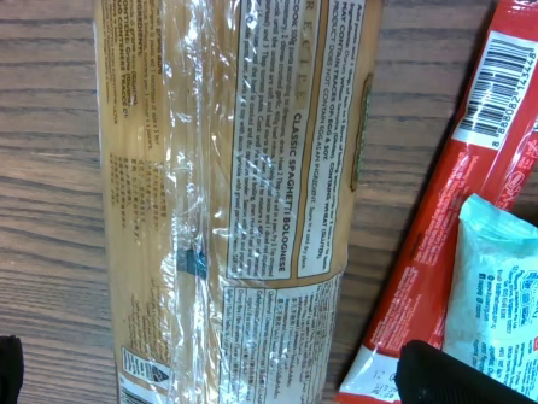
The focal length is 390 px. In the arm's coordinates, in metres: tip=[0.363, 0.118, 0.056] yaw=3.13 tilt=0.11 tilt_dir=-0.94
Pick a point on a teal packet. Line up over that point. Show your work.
Teal packet: pixel (522, 332)
Where the gripper would land: (217, 301)
Gap right in the image ≈ 0.097 m
Gap up in the image ≈ -0.011 m
Image right, in the arm's axes = (cos(yaw), sin(yaw)) = (cos(3.13), sin(3.13)) = (-1.000, 0.012)
Image up, in the arm's axes = (-sin(yaw), cos(yaw)) = (-0.012, -1.000)
Move = gap right × image right + gap up × image up = 0.097 × (-1.000, 0.012) + (-0.011) × (-0.012, -1.000) = (-0.097, 0.012) m
New position = tip + move = (0.363, 0.118) + (-0.097, 0.012) = (0.266, 0.130) m
Distance to move = √((-0.097)² + 0.012²) = 0.098 m
Lined up before moving (within 0.02 m)? 0.098 ≥ 0.02, so no
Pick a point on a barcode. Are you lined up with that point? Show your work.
Barcode: pixel (509, 59)
Where the gripper would land: (217, 301)
Gap right in the image ≈ 0.084 m
Gap up in the image ≈ 0.070 m
Image right, in the arm's axes = (cos(yaw), sin(yaw)) = (cos(3.13), sin(3.13)) = (-1.000, 0.012)
Image up, in the arm's axes = (-sin(yaw), cos(yaw)) = (-0.012, -1.000)
Move = gap right × image right + gap up × image up = 0.084 × (-1.000, 0.012) + 0.070 × (-0.012, -1.000) = (-0.085, -0.069) m
New position = tip + move = (0.363, 0.118) + (-0.085, -0.069) = (0.278, 0.049) m
Distance to move = √((-0.085)² + (-0.069)²) = 0.109 m
Lined up (within 0.02 m)? 0.109 ≥ 0.02, so no
